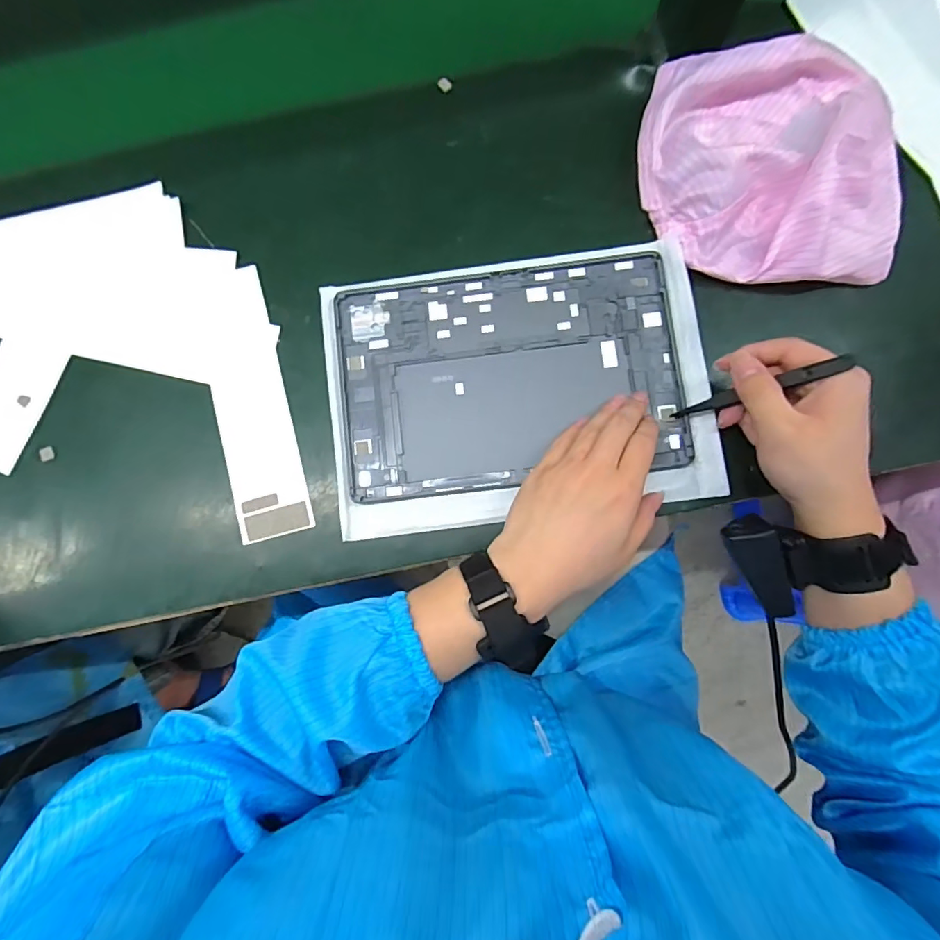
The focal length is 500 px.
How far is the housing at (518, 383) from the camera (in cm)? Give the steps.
Opposite edges: (342, 396), (677, 358)
Real size ≈ 25.9 cm
Size in the image = √((677 − 342)² + (396 − 358)²) = 337 px
Depth = focal length × real size / size in the image = 500 × 25.9 / 337 = 38.4 cm
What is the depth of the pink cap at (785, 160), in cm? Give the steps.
Opposite edges: (636, 160), (898, 160)
Real size ≈ 19.7 cm
Size in the image = 898 − 636 = 262 px
Depth = focal length × real size / size in the image = 500 × 19.7 / 262 = 37.6 cm
